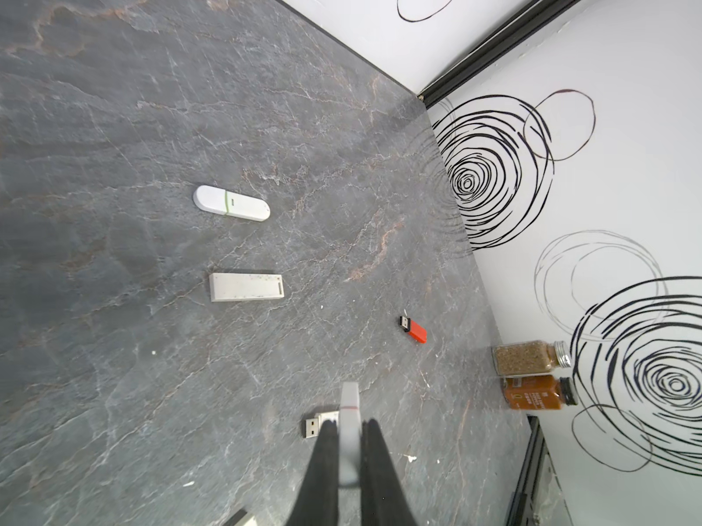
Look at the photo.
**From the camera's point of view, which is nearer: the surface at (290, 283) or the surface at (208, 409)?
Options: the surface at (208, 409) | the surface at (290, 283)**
the surface at (208, 409)

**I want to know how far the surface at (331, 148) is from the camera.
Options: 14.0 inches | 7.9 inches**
14.0 inches

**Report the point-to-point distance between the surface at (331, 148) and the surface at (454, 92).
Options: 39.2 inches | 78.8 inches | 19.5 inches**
19.5 inches

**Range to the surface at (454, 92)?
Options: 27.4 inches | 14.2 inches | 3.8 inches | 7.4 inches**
27.4 inches

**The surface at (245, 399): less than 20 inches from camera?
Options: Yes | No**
Yes

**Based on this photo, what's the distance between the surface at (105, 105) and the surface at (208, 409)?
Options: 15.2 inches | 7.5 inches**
7.5 inches

